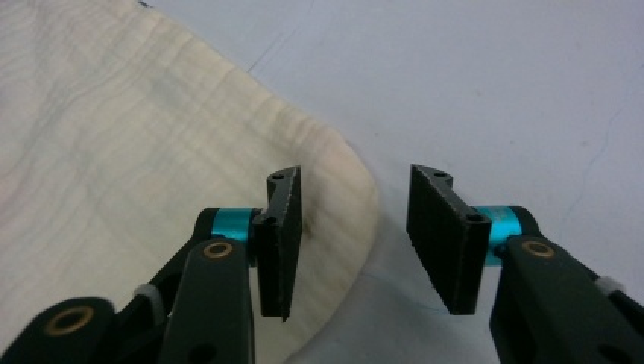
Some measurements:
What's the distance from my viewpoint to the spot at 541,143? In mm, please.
115

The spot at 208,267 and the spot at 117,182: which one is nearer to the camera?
spot at 208,267

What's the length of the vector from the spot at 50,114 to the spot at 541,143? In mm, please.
209

